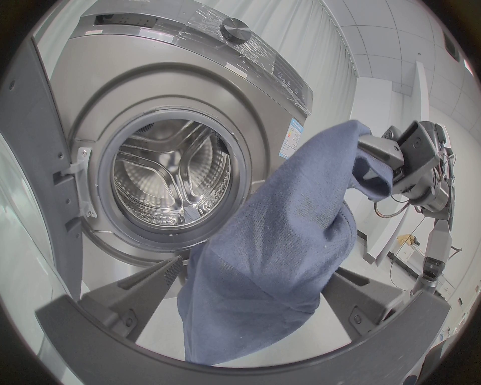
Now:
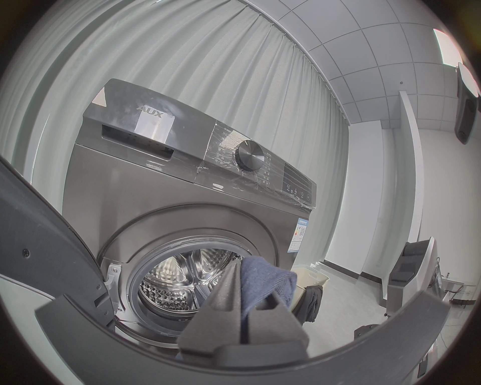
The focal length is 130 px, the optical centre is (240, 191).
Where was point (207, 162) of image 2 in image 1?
[189, 27]
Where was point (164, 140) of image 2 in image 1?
[150, 13]
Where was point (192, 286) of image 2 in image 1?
[181, 210]
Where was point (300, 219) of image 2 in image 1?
[293, 121]
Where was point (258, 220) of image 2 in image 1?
[245, 100]
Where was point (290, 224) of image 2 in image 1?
[282, 121]
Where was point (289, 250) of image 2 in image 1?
[281, 154]
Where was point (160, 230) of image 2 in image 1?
[134, 95]
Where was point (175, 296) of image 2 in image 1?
[164, 219]
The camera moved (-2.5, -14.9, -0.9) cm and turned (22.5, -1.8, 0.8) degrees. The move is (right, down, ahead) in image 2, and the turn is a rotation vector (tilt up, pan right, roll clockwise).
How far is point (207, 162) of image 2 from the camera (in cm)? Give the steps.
Same point in image 1: (189, 27)
Lens distortion: too large to triangulate
Estimated depth ≈ 20.6 cm
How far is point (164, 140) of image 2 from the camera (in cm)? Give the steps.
Same point in image 1: (150, 13)
Lens distortion: too large to triangulate
Estimated depth ≈ 16.8 cm
